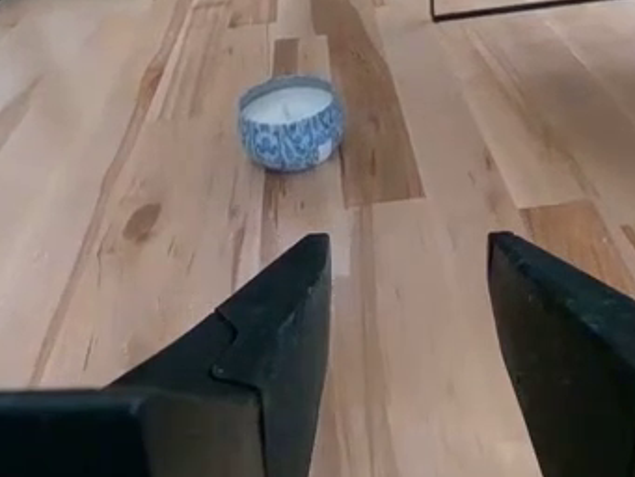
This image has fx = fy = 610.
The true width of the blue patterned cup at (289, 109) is 0.06 m.
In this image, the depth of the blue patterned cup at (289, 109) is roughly 0.36 m.
